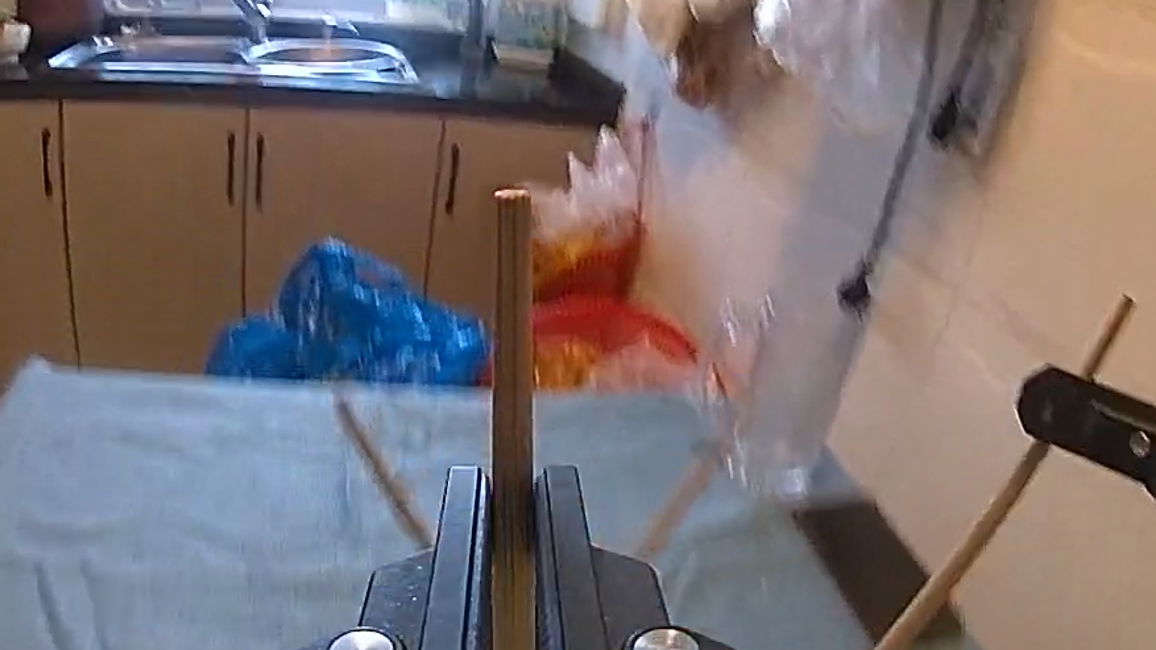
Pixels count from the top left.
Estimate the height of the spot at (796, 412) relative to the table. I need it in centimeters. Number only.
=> 7.4
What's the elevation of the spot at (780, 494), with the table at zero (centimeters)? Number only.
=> 0.0
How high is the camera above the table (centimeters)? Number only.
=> 37.4
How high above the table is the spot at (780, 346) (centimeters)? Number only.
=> 12.2
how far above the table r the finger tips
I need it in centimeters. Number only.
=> 29.0
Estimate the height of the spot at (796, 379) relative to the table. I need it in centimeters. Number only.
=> 10.2
